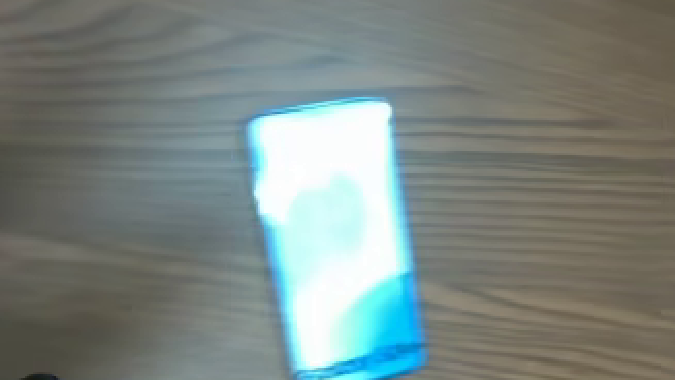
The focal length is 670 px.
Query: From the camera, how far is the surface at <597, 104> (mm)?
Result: Roughly 427 millimetres.
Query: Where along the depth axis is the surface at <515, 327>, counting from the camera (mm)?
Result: Roughly 410 millimetres.
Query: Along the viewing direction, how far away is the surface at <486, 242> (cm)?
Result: Roughly 40.5 centimetres.
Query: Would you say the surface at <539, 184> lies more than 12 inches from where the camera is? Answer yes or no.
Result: Yes.
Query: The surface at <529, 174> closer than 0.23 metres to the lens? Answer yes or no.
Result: No.
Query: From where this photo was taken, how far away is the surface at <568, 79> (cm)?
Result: Roughly 42.1 centimetres.
